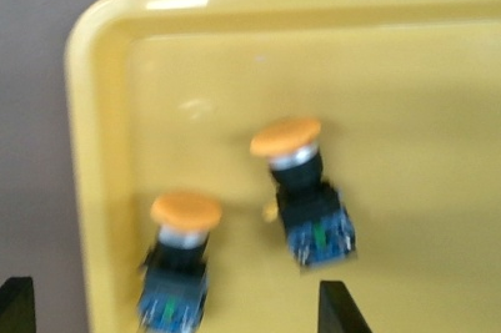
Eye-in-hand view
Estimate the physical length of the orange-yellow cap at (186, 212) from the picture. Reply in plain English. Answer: At full length, the orange-yellow cap at (186, 212) measures close to 3.9 cm.
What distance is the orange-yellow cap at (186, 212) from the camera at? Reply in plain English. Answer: The orange-yellow cap at (186, 212) has a depth from the camera of 27.2 cm.
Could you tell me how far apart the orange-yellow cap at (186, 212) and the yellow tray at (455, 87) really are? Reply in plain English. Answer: Measured point to point, the orange-yellow cap at (186, 212) and the yellow tray at (455, 87) are 16.5 cm apart.
